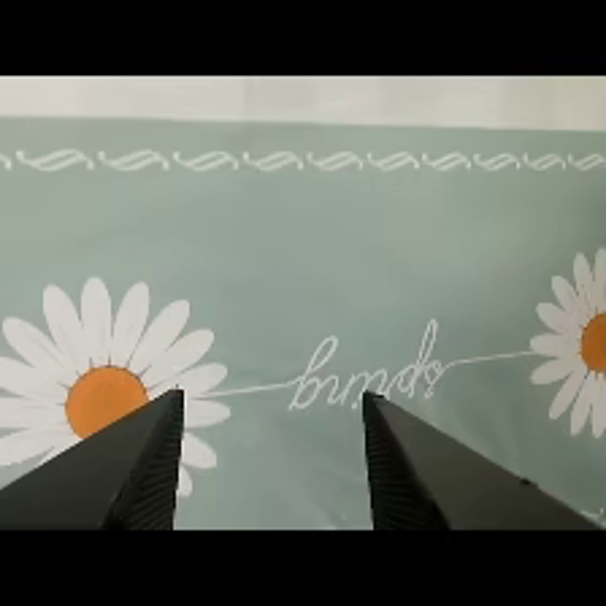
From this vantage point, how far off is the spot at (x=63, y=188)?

0.292 m

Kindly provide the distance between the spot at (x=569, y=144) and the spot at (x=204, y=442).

0.278 m

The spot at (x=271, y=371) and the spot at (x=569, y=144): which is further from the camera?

the spot at (x=569, y=144)

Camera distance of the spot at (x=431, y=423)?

0.377 m

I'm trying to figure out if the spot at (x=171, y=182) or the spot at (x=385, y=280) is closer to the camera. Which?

the spot at (x=171, y=182)

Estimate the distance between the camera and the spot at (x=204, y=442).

0.327 m

